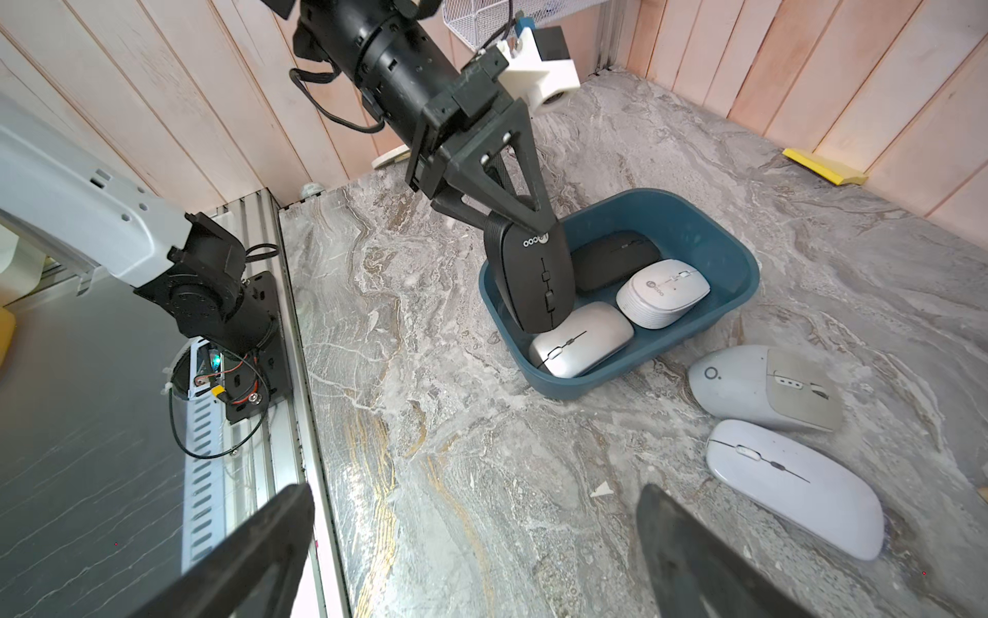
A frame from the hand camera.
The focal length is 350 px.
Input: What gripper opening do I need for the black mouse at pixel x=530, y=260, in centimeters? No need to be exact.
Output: 6 cm
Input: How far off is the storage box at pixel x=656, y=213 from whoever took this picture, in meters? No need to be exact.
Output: 0.39 m
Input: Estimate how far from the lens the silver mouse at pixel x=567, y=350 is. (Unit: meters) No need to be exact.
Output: 0.34 m
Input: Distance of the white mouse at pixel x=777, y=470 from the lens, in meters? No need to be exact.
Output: 0.26 m
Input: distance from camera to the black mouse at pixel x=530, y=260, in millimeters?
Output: 246 mm
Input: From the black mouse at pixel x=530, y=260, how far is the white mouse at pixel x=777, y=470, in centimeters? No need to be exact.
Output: 24 cm
